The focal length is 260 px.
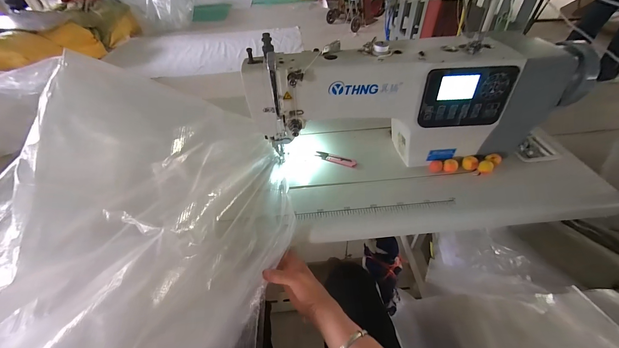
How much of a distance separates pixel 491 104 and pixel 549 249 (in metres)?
0.85

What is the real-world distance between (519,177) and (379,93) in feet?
2.04

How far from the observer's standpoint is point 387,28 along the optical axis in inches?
73.27

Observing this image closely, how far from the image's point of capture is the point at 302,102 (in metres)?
0.45

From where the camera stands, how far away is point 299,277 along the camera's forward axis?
1.429 ft

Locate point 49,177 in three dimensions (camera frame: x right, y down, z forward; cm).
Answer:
(-43.1, 0.6, 43.2)

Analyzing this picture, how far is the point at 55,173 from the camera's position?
0.44m

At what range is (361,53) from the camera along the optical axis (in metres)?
0.44

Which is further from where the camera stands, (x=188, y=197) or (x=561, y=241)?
(x=561, y=241)

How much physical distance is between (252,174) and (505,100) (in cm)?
48.0

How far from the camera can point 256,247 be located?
442 mm

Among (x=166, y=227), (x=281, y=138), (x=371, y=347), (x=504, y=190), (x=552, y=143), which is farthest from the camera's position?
(x=504, y=190)

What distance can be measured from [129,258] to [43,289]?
0.401ft

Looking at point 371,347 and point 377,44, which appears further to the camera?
point 377,44

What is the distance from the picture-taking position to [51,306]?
0.37 m

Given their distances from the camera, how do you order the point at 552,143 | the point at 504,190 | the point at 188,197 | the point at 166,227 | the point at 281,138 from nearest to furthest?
the point at 166,227 → the point at 188,197 → the point at 281,138 → the point at 552,143 → the point at 504,190

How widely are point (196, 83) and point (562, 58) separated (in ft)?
4.18

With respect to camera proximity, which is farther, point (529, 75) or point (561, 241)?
point (561, 241)

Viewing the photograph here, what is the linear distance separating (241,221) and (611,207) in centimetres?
71.7

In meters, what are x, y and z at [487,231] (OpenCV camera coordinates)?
(0.689, 0.221, 1.009)

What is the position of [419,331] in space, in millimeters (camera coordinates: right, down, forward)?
(280, 400, 661)

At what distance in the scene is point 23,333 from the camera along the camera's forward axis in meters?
0.35

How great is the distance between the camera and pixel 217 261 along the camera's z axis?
425mm
